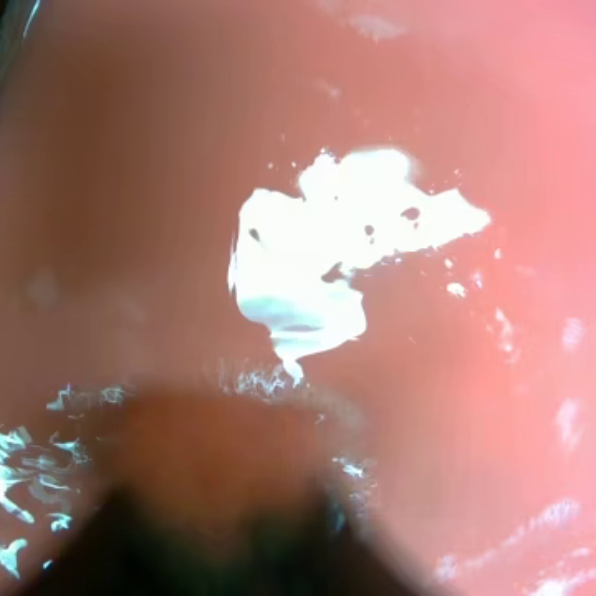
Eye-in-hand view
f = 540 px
claw alignment to the wet red tray at (x=585, y=216)	6.8 centimeters to the right, then 4.3 centimeters up
axial distance tip to the wet red tray at (x=585, y=216)	2.5 centimeters
